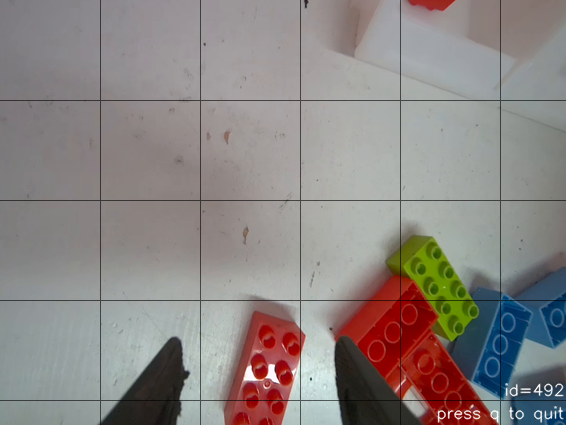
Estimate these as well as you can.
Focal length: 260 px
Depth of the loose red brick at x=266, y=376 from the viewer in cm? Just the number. 16.0
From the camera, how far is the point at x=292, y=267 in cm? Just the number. 18.9
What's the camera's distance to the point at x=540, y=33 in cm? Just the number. 18.3
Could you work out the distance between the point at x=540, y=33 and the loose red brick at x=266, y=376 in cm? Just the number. 26.6
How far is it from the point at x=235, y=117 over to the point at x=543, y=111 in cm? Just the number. 22.8
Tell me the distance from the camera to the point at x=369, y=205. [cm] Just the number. 20.8
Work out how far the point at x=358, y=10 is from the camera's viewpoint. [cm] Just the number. 20.8
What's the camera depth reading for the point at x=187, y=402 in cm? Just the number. 16.8
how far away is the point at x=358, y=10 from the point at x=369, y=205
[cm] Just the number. 14.3
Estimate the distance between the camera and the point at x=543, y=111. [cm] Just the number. 21.3
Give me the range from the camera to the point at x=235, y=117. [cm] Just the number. 18.0
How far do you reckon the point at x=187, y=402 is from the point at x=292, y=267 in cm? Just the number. 10.5
